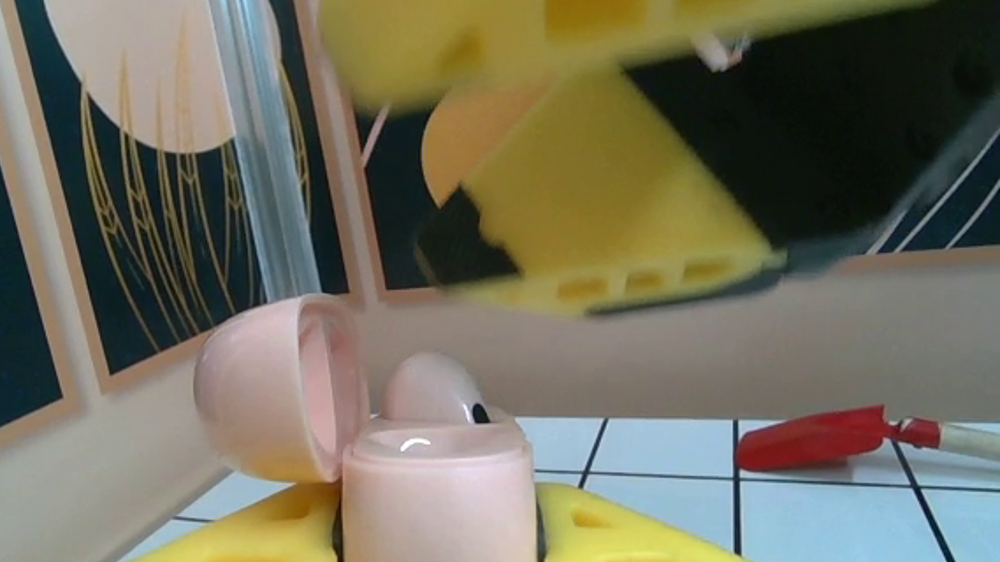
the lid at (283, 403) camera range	3 in
